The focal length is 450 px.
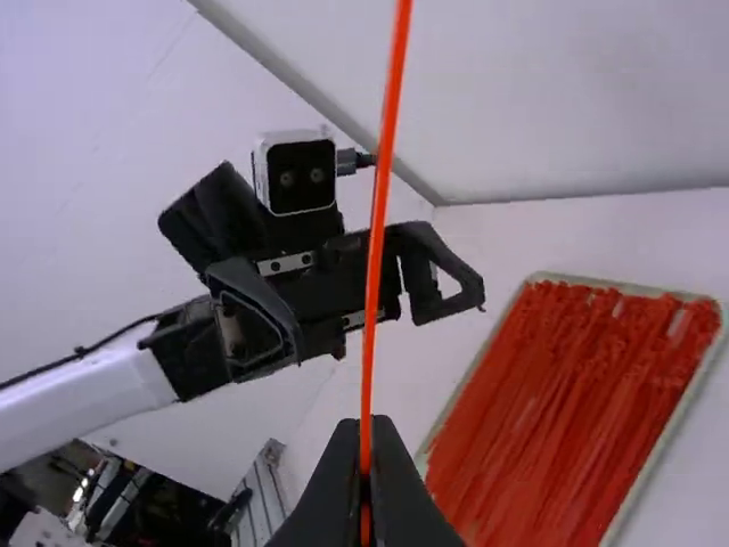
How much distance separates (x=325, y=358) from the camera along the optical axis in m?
0.95

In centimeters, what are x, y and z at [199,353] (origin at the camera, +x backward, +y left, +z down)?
(-32.4, 12.1, 5.5)

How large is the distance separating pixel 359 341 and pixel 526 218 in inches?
16.23

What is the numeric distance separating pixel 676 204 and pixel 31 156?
3.108ft

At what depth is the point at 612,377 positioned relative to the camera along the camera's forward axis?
42.3 cm

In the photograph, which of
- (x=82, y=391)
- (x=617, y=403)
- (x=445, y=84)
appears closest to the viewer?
(x=82, y=391)

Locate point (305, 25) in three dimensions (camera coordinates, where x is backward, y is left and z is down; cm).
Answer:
(-71.1, 9.6, -40.5)

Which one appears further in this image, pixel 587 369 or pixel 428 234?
pixel 587 369

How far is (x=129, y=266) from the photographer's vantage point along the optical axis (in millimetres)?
807

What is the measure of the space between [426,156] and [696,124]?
0.48 m

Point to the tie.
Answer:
(386,171)

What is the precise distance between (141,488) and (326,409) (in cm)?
120.0

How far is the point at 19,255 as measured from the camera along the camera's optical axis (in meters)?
0.75

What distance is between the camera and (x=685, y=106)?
433 millimetres

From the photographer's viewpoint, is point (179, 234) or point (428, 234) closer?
point (428, 234)

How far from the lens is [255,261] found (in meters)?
0.27

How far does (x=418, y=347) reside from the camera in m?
0.74

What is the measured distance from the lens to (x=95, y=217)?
0.78 metres
